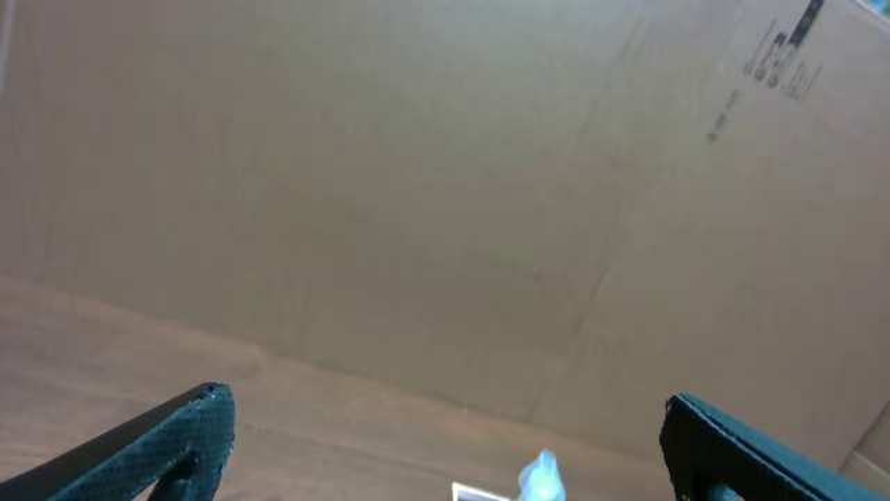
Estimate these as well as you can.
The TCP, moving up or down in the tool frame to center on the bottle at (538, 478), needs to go 23 centimeters down.
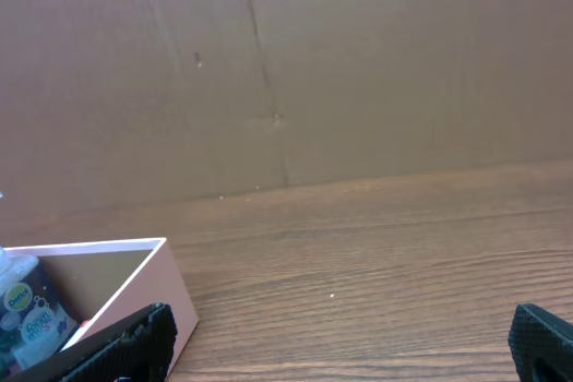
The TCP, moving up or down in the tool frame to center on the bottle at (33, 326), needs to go 16 centimeters down.
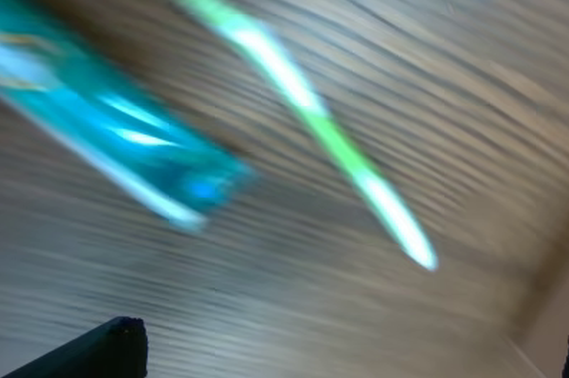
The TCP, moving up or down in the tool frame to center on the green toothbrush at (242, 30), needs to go 5 centimeters up.
